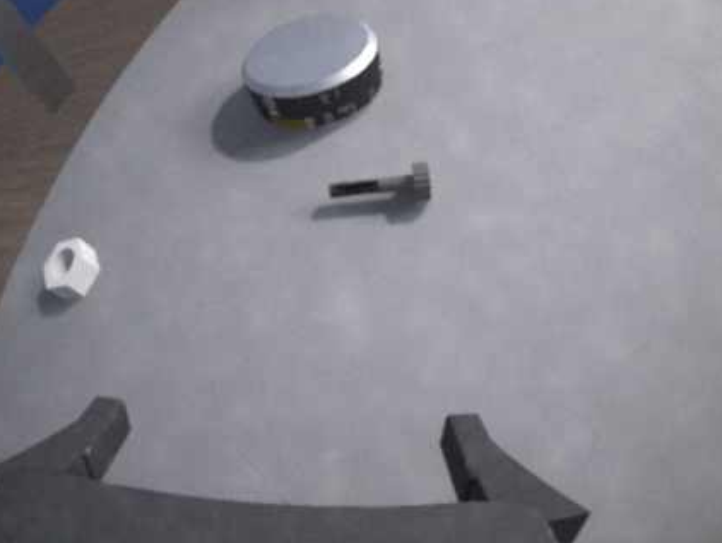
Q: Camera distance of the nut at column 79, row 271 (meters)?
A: 0.209
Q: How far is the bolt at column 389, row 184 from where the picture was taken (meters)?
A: 0.201
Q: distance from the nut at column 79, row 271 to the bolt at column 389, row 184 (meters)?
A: 0.181
